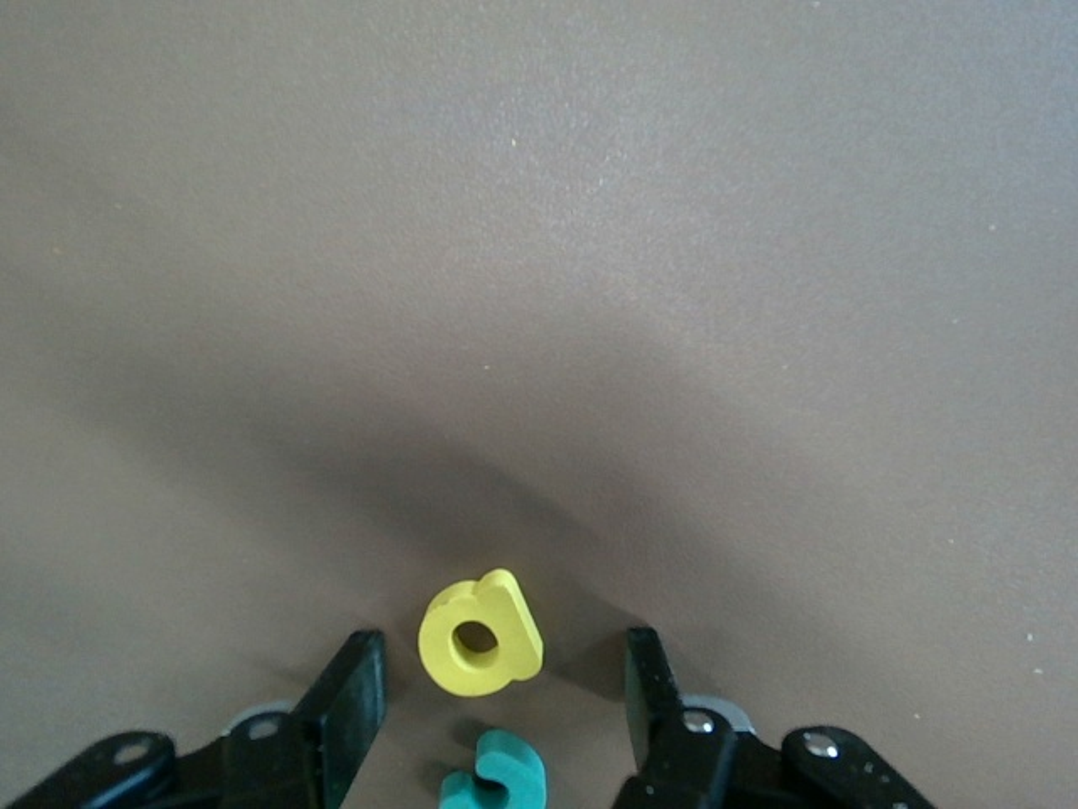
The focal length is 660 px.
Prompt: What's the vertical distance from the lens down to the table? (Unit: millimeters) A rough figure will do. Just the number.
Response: 141

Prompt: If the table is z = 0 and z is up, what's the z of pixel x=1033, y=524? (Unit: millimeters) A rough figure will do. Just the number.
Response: 0

